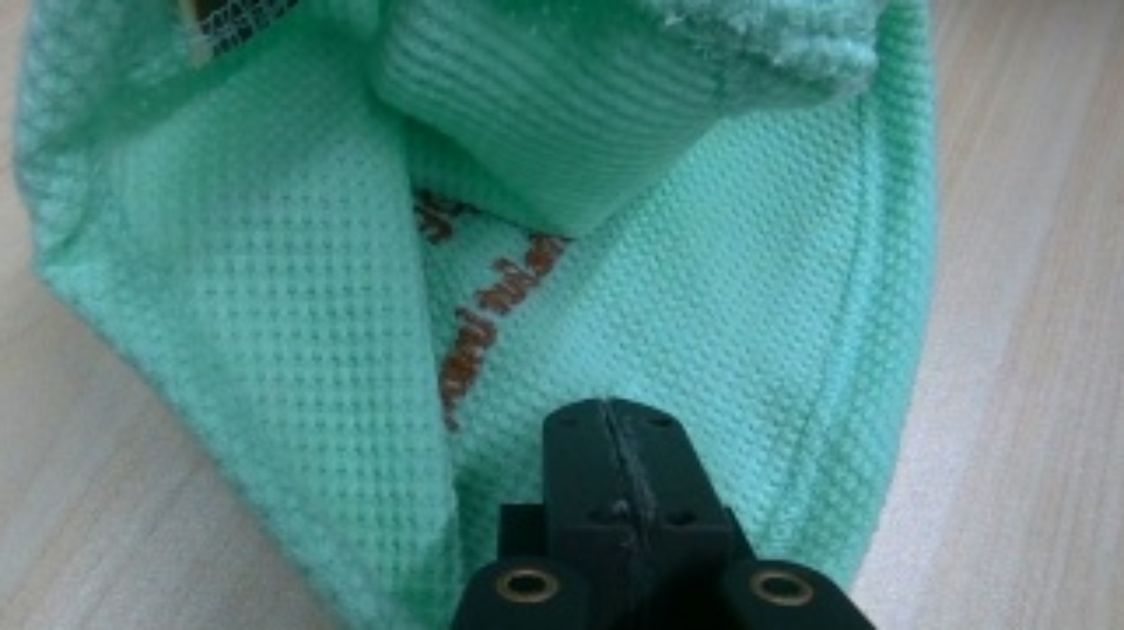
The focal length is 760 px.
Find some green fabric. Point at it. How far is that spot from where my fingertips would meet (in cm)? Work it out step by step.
Where the fingertips would meet: pixel (604, 467), depth ≈ 11.4 cm
Green fabric: pixel (323, 348), depth ≈ 9.1 cm
Forward = object depth - fingertip depth = 9.1 - 11.4 = -2.3 cm
Right of the fingertips ≈ -3.5 cm
Down from the fingertips ≈ -1.6 cm
Total distance = √(forward² + right² + down²) = √((-2.3)² + (-3.5)² + (-1.6)²) = 4.5 cm
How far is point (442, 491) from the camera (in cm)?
8.9
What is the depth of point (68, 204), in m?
0.09
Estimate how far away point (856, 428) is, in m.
0.10
